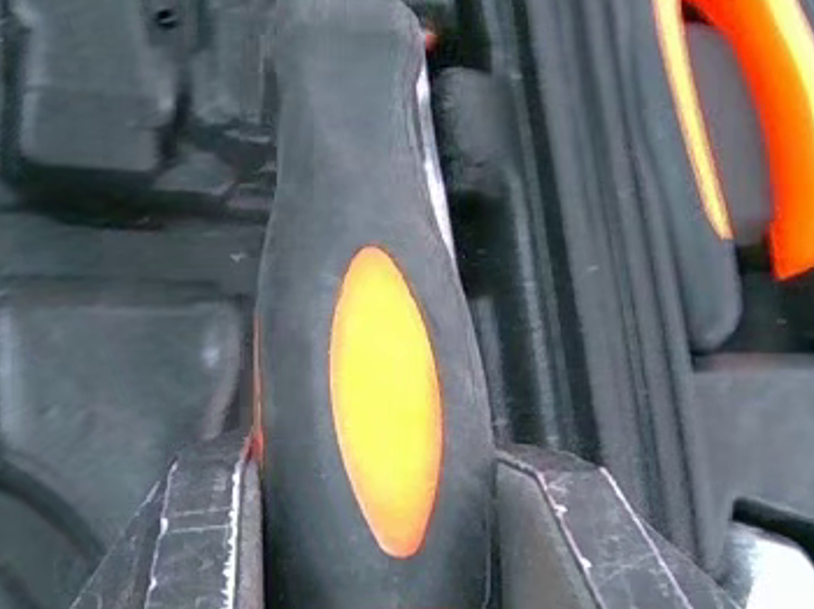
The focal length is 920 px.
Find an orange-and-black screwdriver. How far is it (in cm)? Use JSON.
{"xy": [373, 442], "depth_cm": 9.6}
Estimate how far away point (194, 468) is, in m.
0.10
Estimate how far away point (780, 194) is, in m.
0.18
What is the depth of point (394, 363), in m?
0.10
